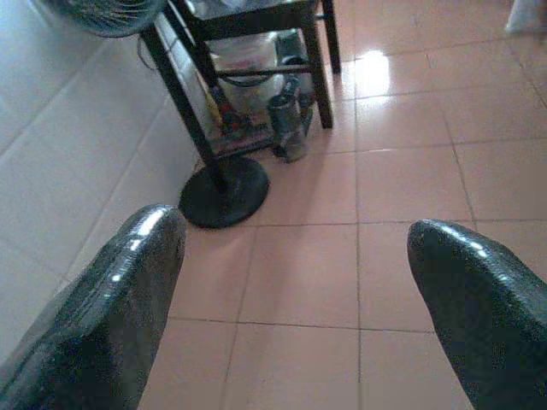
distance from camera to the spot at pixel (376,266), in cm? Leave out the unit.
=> 88.9
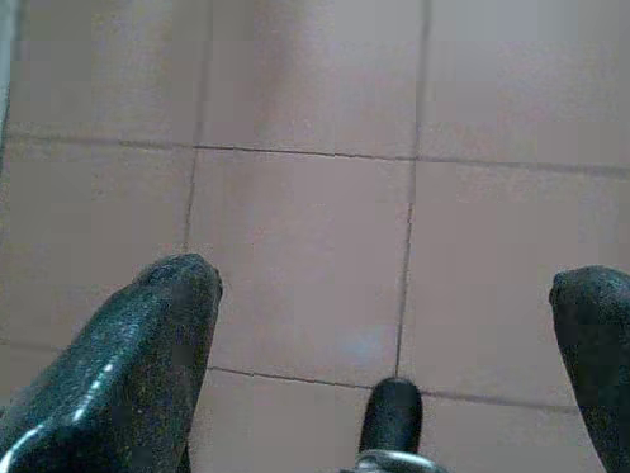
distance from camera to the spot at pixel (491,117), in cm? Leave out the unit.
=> 65.7
